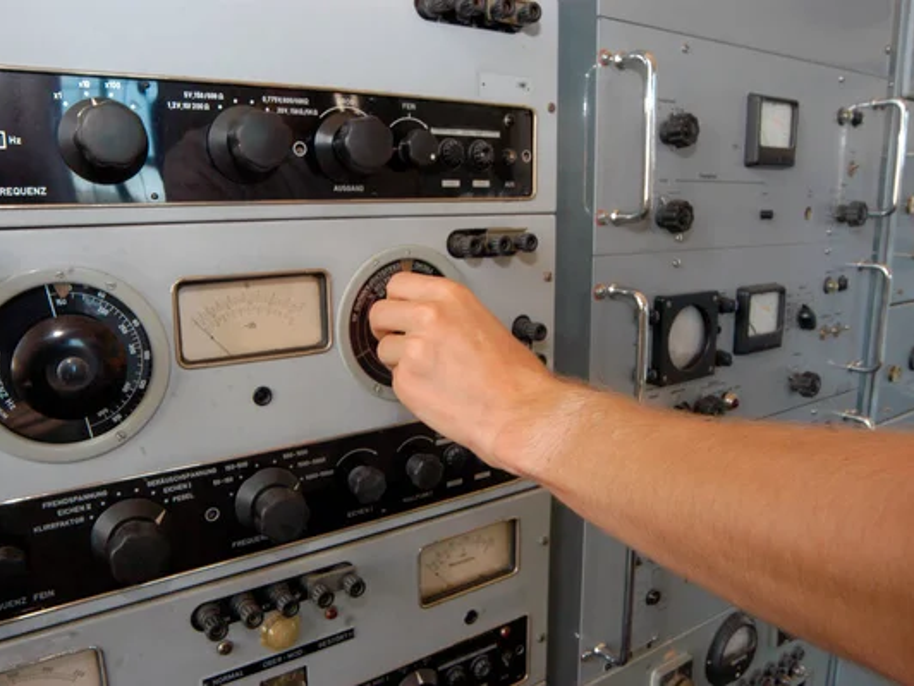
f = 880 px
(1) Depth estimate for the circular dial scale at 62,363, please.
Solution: 0.46 meters.
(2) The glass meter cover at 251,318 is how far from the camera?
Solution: 0.54 meters.
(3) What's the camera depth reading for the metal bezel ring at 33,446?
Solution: 0.47 meters.
